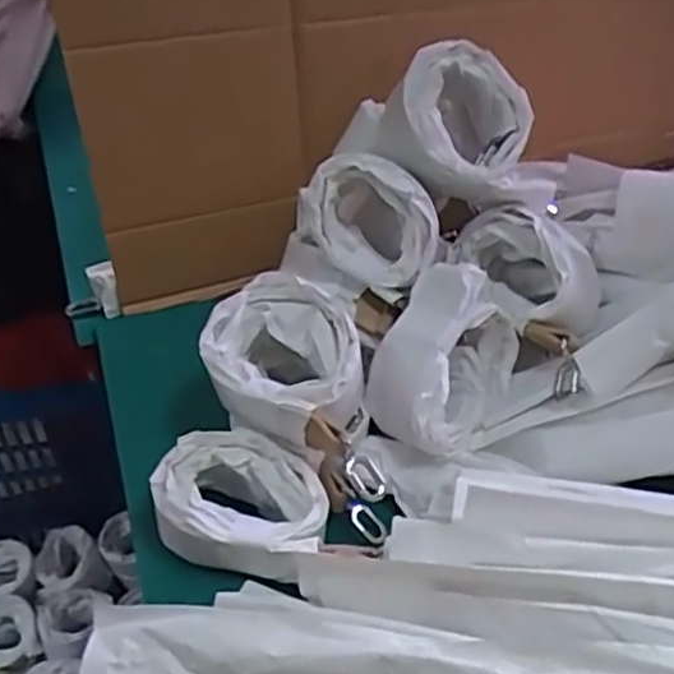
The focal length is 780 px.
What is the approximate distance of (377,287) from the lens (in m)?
0.55

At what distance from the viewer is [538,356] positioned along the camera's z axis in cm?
54.7

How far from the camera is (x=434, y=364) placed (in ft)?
1.61

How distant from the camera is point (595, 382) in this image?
0.49 meters

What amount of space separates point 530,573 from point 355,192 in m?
0.31

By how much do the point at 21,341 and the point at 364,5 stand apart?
0.68 m

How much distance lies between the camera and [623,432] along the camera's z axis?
0.49 metres

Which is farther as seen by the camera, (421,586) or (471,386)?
(471,386)

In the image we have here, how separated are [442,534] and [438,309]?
14.7 cm

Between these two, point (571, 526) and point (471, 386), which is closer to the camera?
point (571, 526)

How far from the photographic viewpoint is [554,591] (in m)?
0.40

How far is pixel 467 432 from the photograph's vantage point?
20.79 inches

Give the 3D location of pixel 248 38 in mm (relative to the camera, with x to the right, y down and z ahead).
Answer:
(-65, -221, 594)

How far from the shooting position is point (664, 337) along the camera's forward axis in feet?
1.57

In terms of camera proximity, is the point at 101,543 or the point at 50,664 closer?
the point at 50,664

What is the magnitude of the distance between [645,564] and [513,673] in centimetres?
9.0

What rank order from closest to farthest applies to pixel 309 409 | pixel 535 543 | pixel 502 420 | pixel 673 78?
1. pixel 535 543
2. pixel 309 409
3. pixel 502 420
4. pixel 673 78

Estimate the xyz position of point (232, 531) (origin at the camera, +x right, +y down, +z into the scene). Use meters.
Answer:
(-0.060, 0.113, 0.453)

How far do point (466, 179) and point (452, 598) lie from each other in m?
0.27

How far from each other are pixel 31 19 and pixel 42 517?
735mm

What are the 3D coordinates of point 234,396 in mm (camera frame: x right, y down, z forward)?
(-63, 37, 484)

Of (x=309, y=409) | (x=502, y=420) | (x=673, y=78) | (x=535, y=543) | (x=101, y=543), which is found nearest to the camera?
(x=535, y=543)

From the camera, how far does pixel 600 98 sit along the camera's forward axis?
0.78 metres
